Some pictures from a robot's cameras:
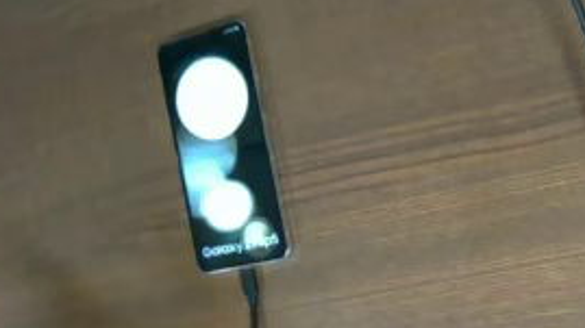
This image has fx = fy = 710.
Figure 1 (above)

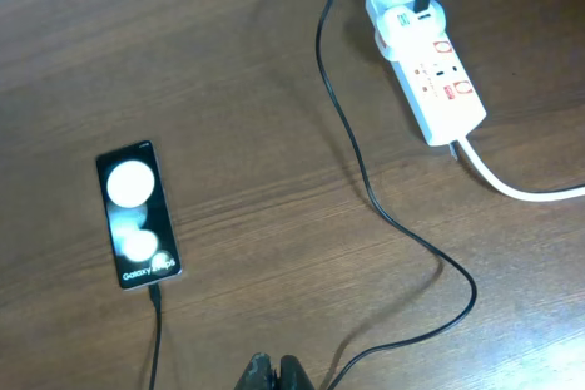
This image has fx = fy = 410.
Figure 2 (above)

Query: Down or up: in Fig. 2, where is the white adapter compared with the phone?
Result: up
